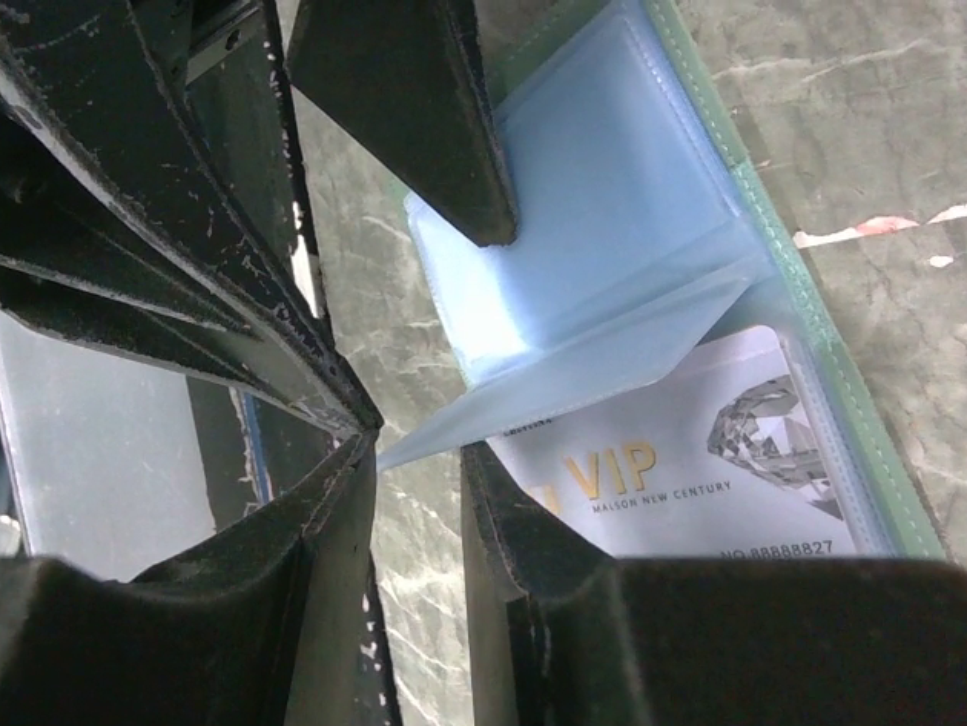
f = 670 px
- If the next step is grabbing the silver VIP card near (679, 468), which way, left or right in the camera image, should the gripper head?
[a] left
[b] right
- b
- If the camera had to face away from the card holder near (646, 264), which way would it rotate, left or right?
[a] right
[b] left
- b
